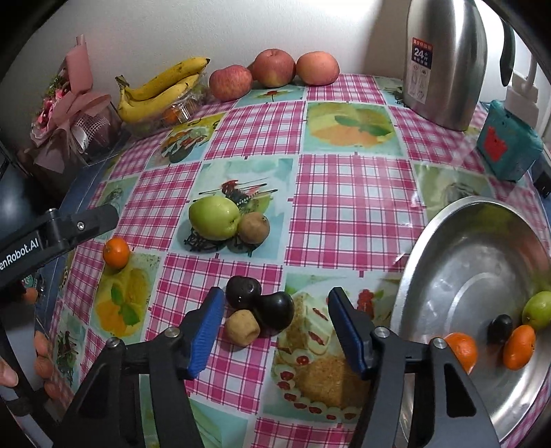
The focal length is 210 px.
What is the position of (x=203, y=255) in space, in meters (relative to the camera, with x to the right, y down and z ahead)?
(-0.067, 0.017, 0.189)

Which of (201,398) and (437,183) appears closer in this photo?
(201,398)

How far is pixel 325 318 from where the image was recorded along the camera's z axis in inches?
5.62

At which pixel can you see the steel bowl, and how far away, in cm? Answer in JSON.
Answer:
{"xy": [447, 261], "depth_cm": 13.1}

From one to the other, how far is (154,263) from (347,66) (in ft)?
1.481

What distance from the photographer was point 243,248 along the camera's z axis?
182 millimetres

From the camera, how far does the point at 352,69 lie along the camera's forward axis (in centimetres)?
28.9

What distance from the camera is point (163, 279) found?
187 mm

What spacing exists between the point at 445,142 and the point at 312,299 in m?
0.257

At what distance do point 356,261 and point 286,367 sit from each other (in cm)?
9.6

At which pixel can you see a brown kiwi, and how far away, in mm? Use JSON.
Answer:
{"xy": [253, 227], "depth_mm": 164}

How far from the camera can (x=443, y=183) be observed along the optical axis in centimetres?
16.4

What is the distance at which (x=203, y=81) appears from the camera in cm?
31.8

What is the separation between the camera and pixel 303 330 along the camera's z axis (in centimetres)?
14.3

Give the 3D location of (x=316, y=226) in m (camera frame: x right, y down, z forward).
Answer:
(0.036, -0.009, 0.176)

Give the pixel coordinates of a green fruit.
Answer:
[537,314]

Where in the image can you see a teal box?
[506, 141]

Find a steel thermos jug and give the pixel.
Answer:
[444, 62]

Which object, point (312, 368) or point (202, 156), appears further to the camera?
point (202, 156)

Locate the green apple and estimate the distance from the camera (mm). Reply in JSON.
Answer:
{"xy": [214, 217], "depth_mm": 164}

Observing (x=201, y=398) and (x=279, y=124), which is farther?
(x=279, y=124)

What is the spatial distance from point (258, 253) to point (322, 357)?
99 mm

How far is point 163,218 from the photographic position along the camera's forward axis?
0.731 feet
